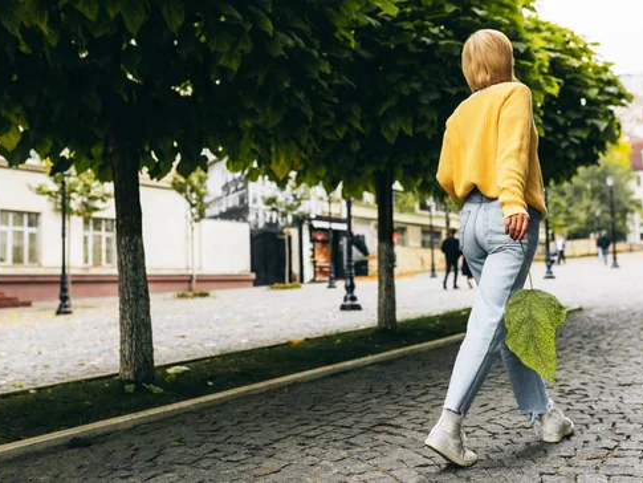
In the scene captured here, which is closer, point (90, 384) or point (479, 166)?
point (479, 166)

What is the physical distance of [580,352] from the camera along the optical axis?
23.5 feet

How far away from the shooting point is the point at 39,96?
4.93m

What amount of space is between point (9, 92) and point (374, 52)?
3.74 meters

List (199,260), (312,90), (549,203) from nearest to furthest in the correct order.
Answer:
(312,90) < (199,260) < (549,203)

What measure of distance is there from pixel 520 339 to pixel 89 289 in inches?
949

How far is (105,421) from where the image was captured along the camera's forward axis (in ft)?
15.7

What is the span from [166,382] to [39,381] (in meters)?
1.73

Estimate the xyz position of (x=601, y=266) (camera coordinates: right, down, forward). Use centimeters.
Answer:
(1592, 140, 3648)

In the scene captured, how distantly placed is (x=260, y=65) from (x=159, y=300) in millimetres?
18890

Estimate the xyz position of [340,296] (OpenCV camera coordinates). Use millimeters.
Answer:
(611, 1799, 21179)

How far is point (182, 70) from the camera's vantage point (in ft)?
16.8

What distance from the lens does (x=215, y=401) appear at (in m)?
5.40

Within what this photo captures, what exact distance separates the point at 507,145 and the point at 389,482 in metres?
1.78

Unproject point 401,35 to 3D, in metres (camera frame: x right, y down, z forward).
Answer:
(0.84, -2.18, 6.82)

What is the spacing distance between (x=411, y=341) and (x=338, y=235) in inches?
1168

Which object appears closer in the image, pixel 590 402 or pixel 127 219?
pixel 590 402

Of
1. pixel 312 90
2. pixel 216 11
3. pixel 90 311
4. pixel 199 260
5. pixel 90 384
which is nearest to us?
pixel 216 11

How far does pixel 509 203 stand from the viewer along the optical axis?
10.2 feet

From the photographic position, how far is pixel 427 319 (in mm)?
11518

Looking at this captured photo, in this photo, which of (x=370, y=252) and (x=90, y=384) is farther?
(x=370, y=252)

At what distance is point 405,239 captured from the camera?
1849 inches

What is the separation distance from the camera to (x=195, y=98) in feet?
17.6
